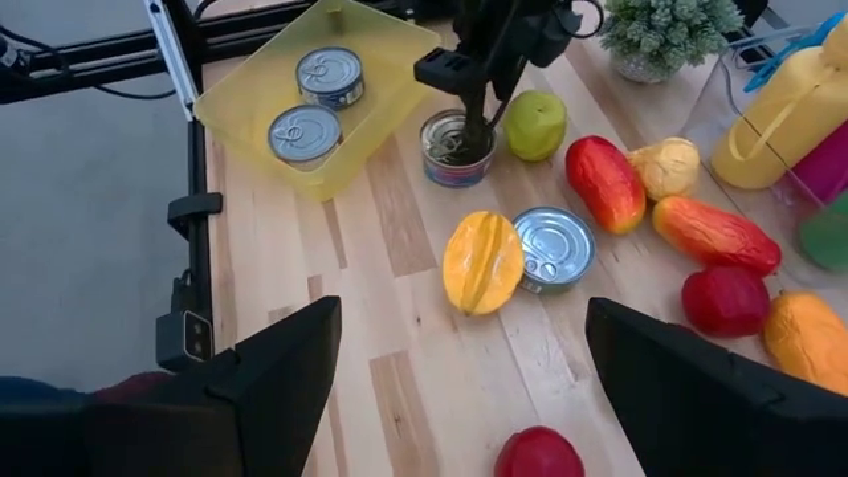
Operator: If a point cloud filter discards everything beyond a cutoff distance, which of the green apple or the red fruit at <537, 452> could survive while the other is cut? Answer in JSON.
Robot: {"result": "the red fruit"}
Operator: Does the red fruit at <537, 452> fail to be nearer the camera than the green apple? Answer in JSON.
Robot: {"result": "no"}
